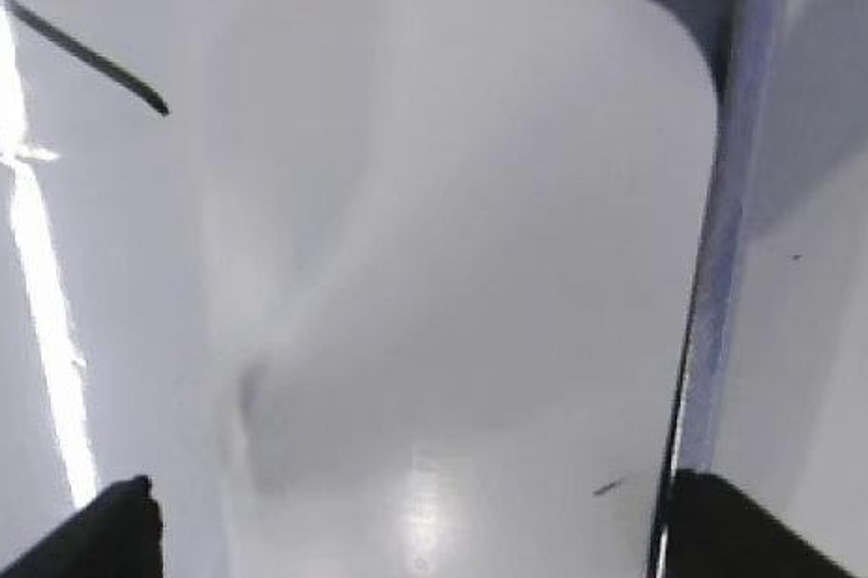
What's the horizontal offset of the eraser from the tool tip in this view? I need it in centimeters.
0.5 centimeters to the right.
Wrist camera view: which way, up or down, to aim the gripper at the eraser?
Up.
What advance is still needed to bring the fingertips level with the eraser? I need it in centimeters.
Approximately 0.7 centimeters.
